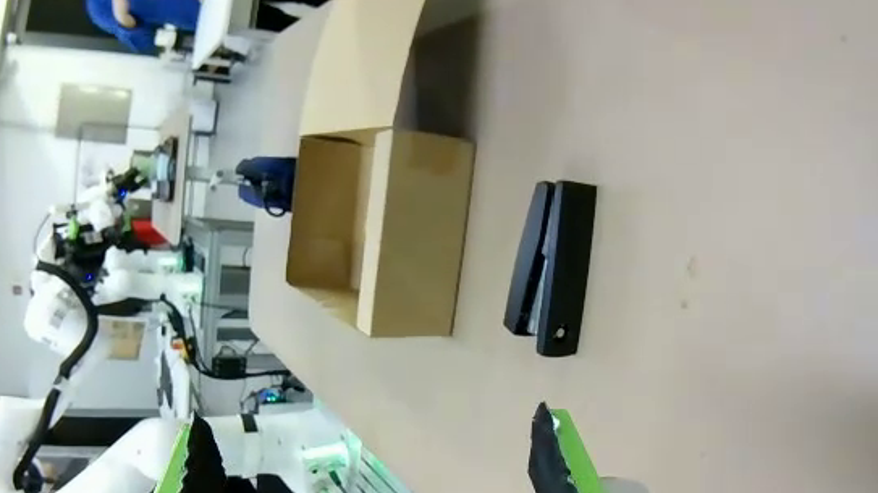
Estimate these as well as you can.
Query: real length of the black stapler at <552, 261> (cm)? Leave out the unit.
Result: 11.7
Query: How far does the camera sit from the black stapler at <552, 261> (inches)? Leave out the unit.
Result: 15.1
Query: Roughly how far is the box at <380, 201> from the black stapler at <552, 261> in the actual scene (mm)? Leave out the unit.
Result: 164
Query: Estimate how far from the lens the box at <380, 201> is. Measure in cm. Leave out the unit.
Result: 49.3
